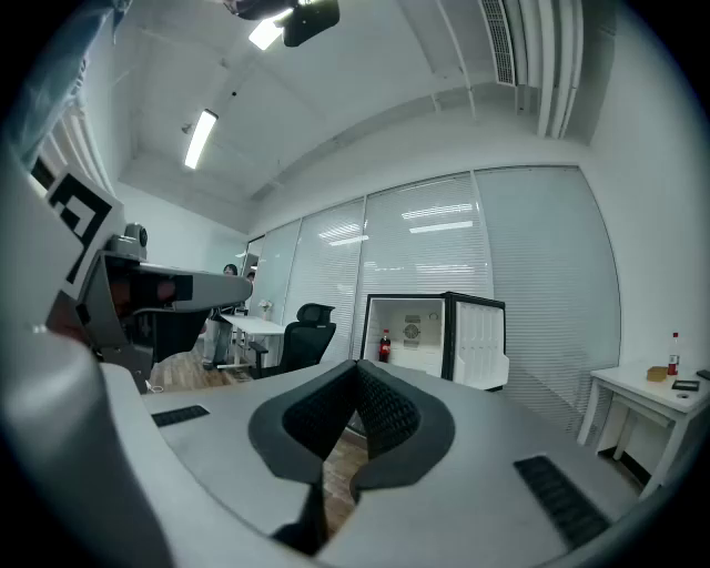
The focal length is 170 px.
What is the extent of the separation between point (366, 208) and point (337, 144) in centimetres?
153.1

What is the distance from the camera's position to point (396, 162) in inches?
65.57

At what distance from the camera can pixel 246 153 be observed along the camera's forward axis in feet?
7.549

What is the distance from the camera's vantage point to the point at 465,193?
1.209 meters

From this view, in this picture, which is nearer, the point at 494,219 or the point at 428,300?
the point at 428,300

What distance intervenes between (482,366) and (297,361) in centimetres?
124.7

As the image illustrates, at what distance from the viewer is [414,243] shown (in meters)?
1.391

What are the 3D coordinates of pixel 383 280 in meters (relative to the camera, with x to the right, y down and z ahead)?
(0.249, -0.013, 1.481)

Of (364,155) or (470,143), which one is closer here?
(470,143)

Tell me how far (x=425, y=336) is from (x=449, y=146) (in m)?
1.869

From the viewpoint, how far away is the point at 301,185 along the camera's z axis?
270.6 centimetres

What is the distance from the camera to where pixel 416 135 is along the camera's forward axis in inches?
62.25

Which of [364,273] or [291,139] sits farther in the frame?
[291,139]

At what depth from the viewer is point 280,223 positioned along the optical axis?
2786mm

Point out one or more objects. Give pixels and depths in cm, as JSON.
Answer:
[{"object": "fridge", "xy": [427, 332], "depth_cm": 89.9}]

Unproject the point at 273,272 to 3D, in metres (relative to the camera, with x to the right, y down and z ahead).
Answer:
(-1.310, -0.148, 2.523)

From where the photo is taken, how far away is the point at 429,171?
1417 mm

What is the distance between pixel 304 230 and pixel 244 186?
2463 millimetres
